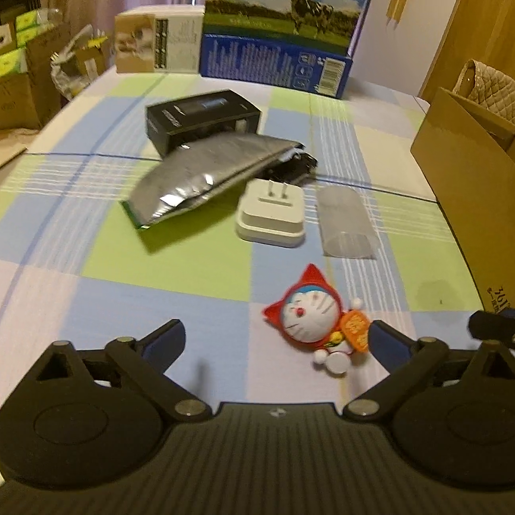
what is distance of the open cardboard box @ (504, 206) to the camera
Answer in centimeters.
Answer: 24.4
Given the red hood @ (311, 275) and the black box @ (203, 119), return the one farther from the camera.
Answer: black box
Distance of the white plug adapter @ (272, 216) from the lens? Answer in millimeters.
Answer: 259
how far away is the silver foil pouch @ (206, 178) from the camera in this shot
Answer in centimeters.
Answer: 25.1
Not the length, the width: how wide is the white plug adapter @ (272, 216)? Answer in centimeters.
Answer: 6.1
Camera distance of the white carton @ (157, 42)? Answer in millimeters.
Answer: 428
